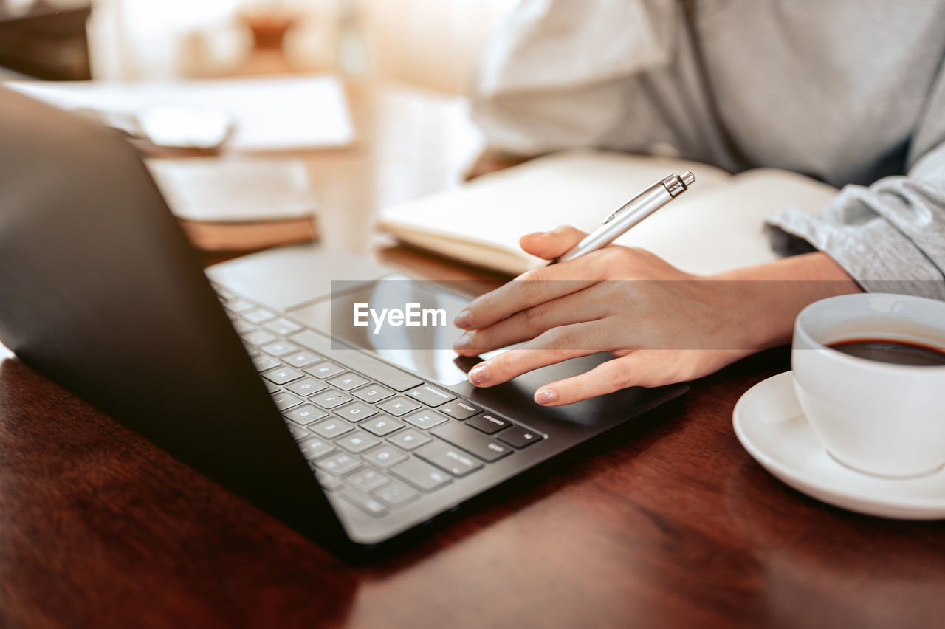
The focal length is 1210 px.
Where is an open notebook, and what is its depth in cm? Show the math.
Location: (596, 195)
Endpoints: (381, 217), (834, 191)
Apparent size = √((834 - 381)² + (217 - 191)²) = 454 px
True size ≈ 34.5 cm
Depth = focal length · true size / apparent size = 1210 · 34.5 / 454 = 91.9 cm
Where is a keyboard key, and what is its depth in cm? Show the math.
Location: (360, 362)
Endpoints: (292, 334), (418, 385)
Apparent size = √((418 - 292)² + (385 - 334)²) = 136 px
True size ≈ 7.8 cm
Depth = focal length · true size / apparent size = 1210 · 7.8 / 136 = 69.4 cm
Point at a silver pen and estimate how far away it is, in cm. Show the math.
Location: (633, 212)
Endpoints: (557, 260), (690, 173)
Apparent size = √((690 - 557)² + (260 - 173)²) = 159 px
True size ≈ 9.2 cm
Depth = focal length · true size / apparent size = 1210 · 9.2 / 159 = 70.0 cm
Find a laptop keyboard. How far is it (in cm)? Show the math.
Location: (370, 418)
Endpoints: (213, 287), (475, 471)
Apparent size = √((475 - 213)² + (471 - 287)²) = 320 px
True size ≈ 16.5 cm
Depth = focal length · true size / apparent size = 1210 · 16.5 / 320 = 62.4 cm
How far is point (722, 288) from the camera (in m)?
0.732
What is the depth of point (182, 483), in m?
0.596
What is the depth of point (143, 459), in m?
0.614
